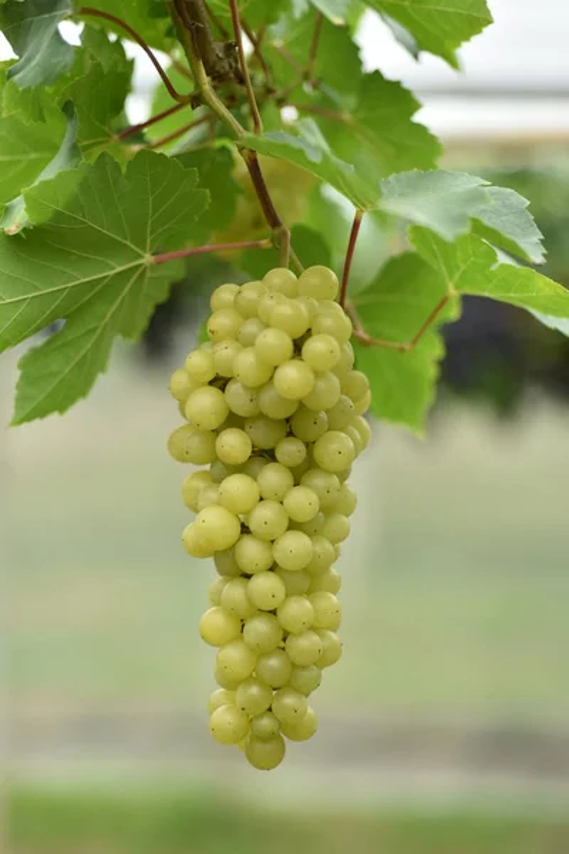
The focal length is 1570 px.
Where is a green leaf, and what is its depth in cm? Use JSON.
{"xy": [400, 326], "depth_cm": 81.7}
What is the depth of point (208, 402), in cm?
60.8
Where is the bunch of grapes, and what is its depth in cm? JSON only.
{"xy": [270, 497], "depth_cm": 60.7}
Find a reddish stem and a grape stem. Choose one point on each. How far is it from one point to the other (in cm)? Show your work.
Reddish stem: at (138, 41), depth ~ 68.1 cm
Grape stem: at (211, 249), depth ~ 64.8 cm
Difference in the image plane ~ 9.9 cm
Depth difference = 68.1 - 64.8 = 3.3 cm
Straight-line distance = sqrt(difference in the image plane**2 + depth difference**2) = sqrt(9.9**2 + 3.3**2) = 10.4 cm
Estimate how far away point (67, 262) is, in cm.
64.3
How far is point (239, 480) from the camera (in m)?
0.61
